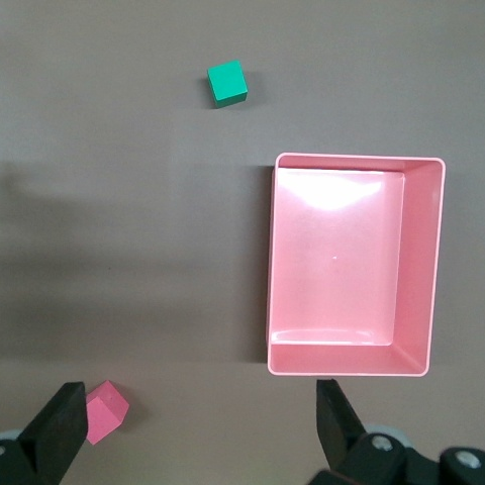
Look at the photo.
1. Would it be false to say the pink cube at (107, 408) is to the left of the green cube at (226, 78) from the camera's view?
no
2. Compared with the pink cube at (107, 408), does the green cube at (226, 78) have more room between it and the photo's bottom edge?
yes
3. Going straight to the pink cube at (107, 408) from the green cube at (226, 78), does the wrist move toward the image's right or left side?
left
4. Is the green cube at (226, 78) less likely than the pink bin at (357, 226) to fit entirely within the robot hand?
no
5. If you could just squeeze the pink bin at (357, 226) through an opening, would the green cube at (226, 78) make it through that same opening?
yes
